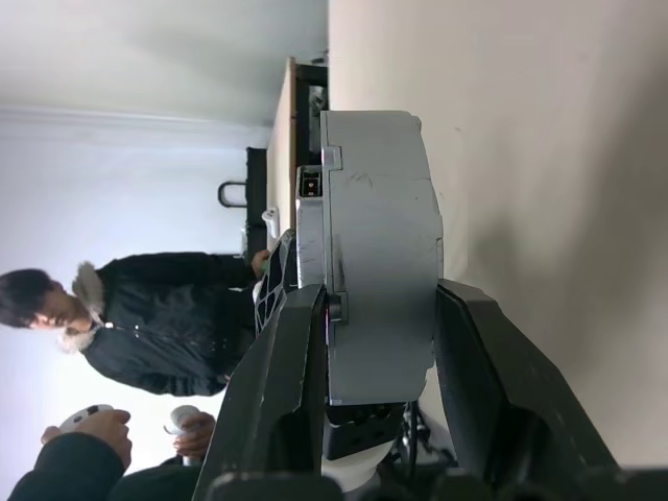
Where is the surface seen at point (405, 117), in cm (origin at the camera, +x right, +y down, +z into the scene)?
(2.2, -3.8, 11.6)

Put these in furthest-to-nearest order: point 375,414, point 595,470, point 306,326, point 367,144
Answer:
point 375,414 → point 367,144 → point 306,326 → point 595,470

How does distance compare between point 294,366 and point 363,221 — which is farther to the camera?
point 363,221

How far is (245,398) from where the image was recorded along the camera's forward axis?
6.2 cm

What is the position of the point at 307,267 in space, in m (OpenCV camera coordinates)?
(-0.006, 0.004, 0.102)

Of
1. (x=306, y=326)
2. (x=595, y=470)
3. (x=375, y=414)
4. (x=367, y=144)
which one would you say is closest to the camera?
(x=595, y=470)

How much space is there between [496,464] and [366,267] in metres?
0.045

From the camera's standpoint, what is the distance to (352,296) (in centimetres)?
9.3

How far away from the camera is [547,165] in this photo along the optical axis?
0.611ft

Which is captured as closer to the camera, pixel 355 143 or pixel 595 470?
pixel 595 470

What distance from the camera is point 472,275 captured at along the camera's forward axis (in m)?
0.242

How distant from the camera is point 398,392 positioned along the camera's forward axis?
4.09 inches

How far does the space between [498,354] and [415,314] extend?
0.029 metres

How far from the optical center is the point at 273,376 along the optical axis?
6.4 cm

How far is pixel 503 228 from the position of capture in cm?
21.5

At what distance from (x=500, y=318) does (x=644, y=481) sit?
32 millimetres

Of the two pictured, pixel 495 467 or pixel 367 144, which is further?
pixel 367 144

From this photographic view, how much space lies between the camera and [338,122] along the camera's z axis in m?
0.115

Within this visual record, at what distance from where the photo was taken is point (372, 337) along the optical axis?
9.7cm

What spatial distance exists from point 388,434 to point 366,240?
0.459 ft

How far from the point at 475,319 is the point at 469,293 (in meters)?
0.012

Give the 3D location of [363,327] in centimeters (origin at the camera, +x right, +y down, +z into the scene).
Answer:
(0.8, 1.8, 9.6)
